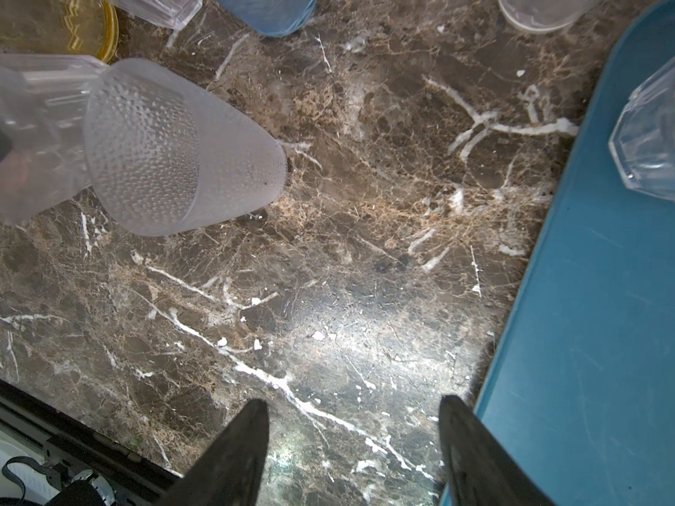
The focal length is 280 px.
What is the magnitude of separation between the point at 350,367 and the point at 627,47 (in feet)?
0.837

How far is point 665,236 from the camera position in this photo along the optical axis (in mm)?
148

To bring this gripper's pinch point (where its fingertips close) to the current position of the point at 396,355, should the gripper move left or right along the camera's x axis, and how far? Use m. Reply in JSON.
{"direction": "right", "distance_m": 0.041}

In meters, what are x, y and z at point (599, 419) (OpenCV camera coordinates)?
(0.170, 0.100, 0.174)

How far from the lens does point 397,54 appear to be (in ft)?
0.605

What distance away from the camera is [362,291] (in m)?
0.221

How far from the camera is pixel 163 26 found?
0.791 ft

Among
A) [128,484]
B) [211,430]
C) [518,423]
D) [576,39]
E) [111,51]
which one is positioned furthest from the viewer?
[128,484]

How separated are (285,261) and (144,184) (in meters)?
0.115

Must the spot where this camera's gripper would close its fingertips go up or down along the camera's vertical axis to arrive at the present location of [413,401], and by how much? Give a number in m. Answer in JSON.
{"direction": "down", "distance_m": 0.059}

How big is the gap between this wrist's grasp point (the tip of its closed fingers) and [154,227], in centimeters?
12.7

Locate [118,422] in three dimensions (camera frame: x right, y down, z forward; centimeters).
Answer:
(-26.2, 19.0, 35.7)

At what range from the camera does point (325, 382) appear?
0.247m

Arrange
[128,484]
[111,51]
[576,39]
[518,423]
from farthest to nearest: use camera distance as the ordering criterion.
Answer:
[128,484] > [111,51] > [518,423] > [576,39]

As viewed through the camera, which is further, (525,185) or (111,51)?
(111,51)

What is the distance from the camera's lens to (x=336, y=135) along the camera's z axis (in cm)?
20.7

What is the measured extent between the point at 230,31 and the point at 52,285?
0.343m

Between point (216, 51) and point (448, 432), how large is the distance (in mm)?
278

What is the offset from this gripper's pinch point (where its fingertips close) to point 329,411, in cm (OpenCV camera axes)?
(-1.2, 8.0, 15.6)

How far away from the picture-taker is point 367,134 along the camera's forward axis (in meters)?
0.200

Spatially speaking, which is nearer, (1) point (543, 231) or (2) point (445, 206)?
(1) point (543, 231)

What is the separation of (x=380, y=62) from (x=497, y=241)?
0.448 feet

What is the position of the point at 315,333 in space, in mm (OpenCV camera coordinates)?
(-17, 63, 242)

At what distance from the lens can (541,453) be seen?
0.624 feet

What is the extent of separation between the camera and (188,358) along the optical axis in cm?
29.8

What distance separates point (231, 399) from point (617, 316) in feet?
1.040

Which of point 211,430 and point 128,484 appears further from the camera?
point 128,484
